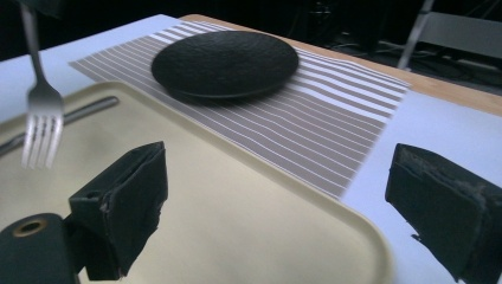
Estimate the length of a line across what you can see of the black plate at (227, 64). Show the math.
Actual size ≈ 20.1 cm
Opposite edges: (152, 64), (297, 64)
Size in the image = 297 - 152 = 145 px
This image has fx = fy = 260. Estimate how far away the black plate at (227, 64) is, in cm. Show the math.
Distance from the camera = focal length × actual size / size in the image = 260 × 20.1 / 145 = 36.0 cm
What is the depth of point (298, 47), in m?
0.487
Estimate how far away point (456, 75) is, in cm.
158.2
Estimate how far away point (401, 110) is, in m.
0.309
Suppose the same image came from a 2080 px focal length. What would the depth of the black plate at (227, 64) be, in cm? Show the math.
Distance from the camera = focal length × actual size / size in the image = 2080 × 20.1 / 145 = 288.3 cm
